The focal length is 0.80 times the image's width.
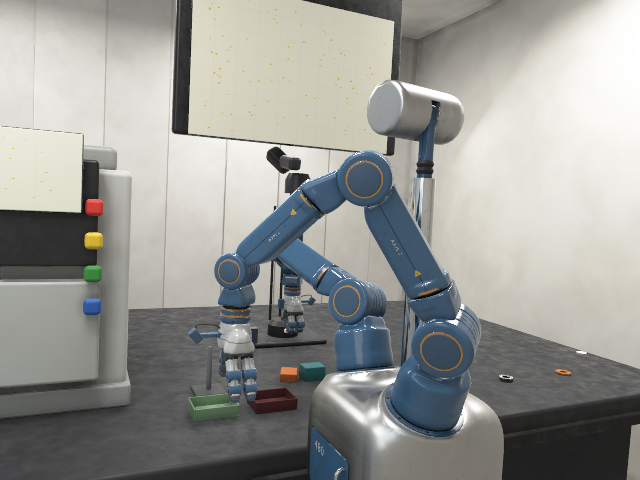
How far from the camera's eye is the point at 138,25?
3.770 m

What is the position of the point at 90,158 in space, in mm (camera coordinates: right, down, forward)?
(-656, -233, 1480)

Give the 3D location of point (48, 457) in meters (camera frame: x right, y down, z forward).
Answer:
(-0.633, 0.507, 1.207)

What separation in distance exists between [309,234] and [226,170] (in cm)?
89.3

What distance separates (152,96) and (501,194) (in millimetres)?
2665

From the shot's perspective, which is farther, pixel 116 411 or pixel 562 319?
pixel 562 319

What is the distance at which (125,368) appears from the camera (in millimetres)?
1534

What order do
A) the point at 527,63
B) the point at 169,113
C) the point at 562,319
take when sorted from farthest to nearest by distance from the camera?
the point at 169,113 > the point at 527,63 > the point at 562,319

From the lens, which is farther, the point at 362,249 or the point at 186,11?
the point at 362,249

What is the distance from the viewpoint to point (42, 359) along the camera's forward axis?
138.0 cm

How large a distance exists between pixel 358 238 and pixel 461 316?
12.203ft

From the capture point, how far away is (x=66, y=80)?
3.609m

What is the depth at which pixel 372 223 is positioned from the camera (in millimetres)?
910

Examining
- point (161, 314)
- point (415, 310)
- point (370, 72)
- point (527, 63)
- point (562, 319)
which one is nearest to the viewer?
point (415, 310)

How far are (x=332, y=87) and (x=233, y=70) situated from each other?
0.437 metres

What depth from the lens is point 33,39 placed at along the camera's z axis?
3509 mm

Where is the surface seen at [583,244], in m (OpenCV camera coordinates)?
(1.587, 0.027, 3.116)

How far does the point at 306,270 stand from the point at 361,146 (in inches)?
43.97

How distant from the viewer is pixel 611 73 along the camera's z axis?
9.753ft

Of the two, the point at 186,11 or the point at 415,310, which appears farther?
the point at 186,11

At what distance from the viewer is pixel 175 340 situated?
226.4 cm

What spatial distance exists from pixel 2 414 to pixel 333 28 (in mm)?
1846

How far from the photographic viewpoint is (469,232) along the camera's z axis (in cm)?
404.8
